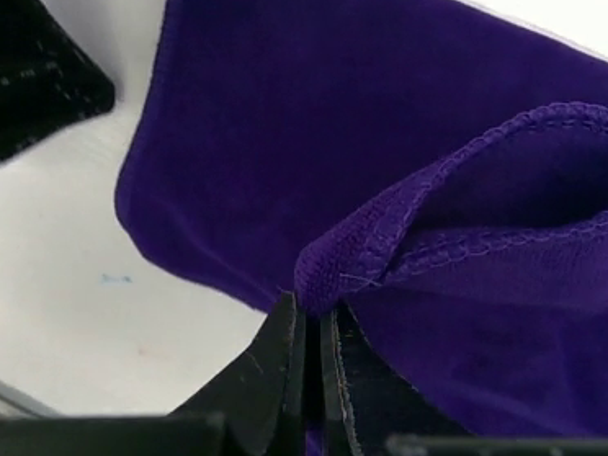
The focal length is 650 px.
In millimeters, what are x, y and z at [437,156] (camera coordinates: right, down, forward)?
(50, -27, 242)

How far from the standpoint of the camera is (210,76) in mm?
253

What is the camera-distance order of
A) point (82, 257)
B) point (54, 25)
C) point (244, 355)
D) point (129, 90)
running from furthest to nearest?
point (82, 257) → point (129, 90) → point (54, 25) → point (244, 355)

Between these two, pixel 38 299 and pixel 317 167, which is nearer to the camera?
pixel 317 167

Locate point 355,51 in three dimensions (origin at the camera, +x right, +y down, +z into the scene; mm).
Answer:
(19, -65, 239)

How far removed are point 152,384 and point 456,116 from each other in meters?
0.183

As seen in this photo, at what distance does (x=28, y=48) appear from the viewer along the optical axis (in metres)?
0.216

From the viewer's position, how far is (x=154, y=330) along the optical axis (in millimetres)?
293

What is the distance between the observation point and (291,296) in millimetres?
140

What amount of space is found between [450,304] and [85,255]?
0.161 metres

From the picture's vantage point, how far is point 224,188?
0.259m

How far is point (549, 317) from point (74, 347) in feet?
0.698

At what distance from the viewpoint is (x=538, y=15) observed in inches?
8.87

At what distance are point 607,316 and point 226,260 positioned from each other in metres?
0.151

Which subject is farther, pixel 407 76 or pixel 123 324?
pixel 123 324

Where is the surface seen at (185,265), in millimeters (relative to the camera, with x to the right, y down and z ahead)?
(-50, 16, 273)

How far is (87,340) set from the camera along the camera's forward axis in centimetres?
30.2

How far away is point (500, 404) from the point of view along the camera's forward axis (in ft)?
0.823

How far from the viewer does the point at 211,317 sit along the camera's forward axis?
0.285 metres

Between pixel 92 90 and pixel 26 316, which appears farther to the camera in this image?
pixel 26 316

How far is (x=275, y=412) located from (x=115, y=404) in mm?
253

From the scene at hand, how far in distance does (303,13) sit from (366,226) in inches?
4.81

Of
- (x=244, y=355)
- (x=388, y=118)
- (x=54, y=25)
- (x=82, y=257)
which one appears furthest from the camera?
(x=82, y=257)
